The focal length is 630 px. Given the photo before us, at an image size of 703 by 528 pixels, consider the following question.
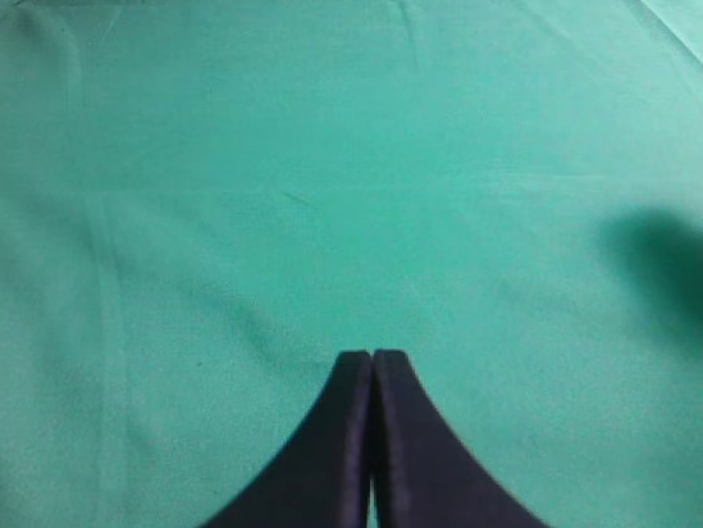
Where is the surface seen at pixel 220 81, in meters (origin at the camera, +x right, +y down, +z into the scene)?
(-0.096, -0.134, 0.460)

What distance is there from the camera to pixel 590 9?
523 millimetres

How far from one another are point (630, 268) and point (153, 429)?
0.784 feet

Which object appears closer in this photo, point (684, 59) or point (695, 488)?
point (695, 488)

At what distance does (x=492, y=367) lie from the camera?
0.926 feet

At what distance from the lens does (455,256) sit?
0.329 metres

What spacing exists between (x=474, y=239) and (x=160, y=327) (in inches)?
6.54

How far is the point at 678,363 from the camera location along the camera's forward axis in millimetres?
280

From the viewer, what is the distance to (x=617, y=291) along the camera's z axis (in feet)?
1.013

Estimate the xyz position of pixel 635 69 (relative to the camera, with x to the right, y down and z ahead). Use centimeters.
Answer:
(20.9, -14.3, 45.6)

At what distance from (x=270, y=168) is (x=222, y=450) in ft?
0.597

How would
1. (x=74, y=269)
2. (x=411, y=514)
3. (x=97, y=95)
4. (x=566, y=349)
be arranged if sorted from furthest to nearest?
(x=97, y=95) → (x=74, y=269) → (x=566, y=349) → (x=411, y=514)

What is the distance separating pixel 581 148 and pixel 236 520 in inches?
14.66

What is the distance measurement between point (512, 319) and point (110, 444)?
185 mm

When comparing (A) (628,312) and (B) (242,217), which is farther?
(B) (242,217)

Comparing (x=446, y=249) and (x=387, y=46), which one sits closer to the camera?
(x=446, y=249)

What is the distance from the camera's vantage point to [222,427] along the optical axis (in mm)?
270

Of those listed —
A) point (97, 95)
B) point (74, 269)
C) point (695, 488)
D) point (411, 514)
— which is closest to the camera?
point (411, 514)

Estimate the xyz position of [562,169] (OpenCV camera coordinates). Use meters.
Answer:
(0.128, -0.057, 0.377)

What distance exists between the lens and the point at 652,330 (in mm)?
293

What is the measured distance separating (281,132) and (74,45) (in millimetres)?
213

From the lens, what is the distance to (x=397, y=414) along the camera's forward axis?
0.093 meters

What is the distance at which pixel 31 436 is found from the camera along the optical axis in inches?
10.76
